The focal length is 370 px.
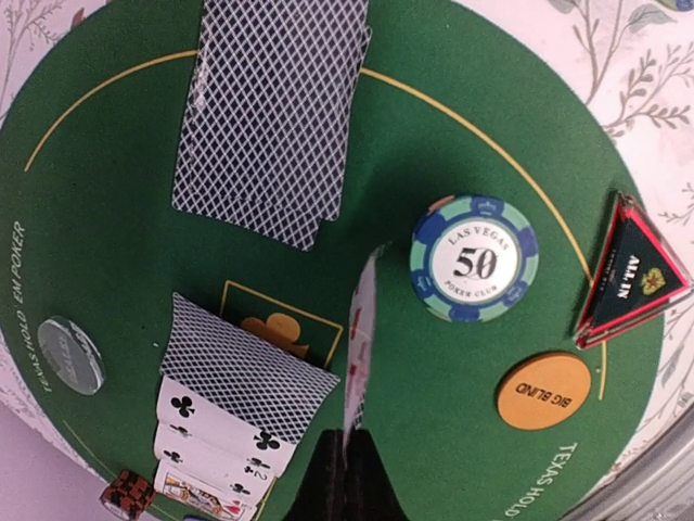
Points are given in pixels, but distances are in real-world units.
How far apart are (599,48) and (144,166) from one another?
0.19m

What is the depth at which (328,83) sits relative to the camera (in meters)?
0.11

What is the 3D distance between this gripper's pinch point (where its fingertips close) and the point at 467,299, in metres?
0.06

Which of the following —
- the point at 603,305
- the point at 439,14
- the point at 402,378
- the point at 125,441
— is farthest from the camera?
the point at 125,441

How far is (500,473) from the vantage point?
182 mm

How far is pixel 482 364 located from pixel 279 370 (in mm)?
93

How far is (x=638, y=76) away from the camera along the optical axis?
3.86 inches

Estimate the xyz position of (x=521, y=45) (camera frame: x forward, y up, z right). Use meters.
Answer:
(0.103, 0.072, 0.061)

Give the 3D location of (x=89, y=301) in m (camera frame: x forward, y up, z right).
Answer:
(0.179, -0.026, -0.148)

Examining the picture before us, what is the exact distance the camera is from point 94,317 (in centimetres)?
18.3

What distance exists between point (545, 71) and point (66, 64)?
8.20 inches

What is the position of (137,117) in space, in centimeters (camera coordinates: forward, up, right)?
(13.3, 5.9, -8.8)

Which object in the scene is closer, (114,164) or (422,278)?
(422,278)

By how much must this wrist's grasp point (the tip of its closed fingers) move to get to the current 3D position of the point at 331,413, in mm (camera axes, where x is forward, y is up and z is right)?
(86, -29, -7)

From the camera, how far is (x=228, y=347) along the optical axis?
0.17 m

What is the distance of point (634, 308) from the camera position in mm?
126

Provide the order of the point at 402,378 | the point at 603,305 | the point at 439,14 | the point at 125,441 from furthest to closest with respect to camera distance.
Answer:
the point at 125,441, the point at 402,378, the point at 603,305, the point at 439,14

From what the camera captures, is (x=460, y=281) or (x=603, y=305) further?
(x=603, y=305)

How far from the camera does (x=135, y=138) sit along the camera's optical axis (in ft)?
0.45

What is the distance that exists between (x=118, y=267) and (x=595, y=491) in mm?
338

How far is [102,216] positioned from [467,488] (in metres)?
0.26

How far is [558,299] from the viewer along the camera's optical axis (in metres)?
0.14

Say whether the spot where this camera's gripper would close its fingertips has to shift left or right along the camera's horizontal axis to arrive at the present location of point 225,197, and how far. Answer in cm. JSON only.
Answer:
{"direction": "left", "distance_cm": 4.7}

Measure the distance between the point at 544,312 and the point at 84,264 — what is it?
0.23 meters

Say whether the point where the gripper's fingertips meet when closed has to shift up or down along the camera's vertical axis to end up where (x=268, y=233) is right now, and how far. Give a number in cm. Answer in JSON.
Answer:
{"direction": "up", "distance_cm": 6.0}

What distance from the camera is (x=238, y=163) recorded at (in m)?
0.13

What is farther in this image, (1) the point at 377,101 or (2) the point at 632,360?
(2) the point at 632,360
